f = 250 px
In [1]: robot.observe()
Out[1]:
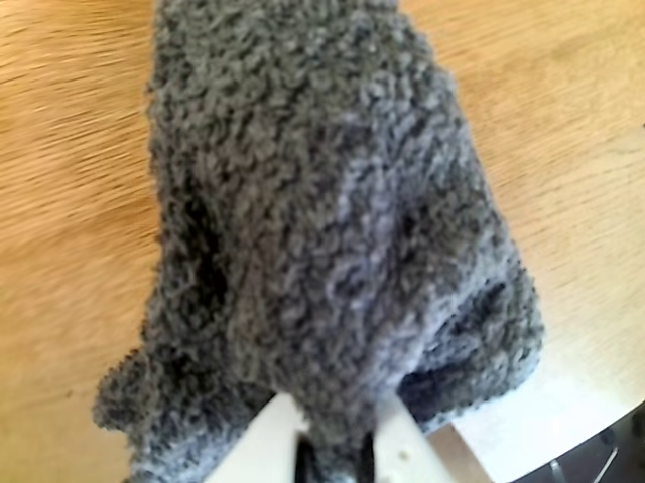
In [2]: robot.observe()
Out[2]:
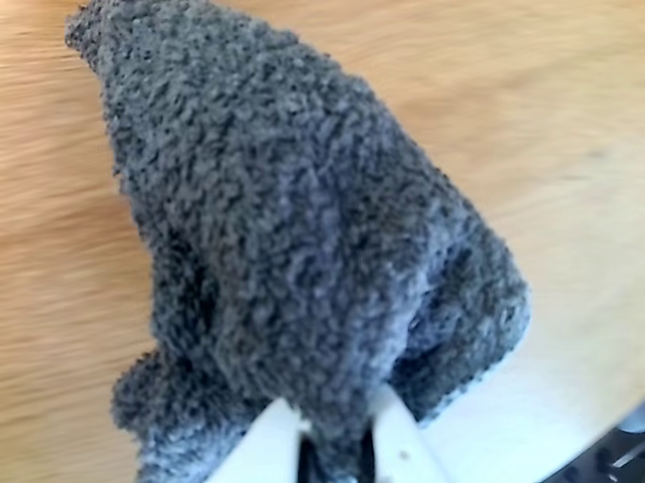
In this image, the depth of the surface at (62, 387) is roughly 5.3 inches.
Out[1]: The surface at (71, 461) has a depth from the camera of 6.5 inches.
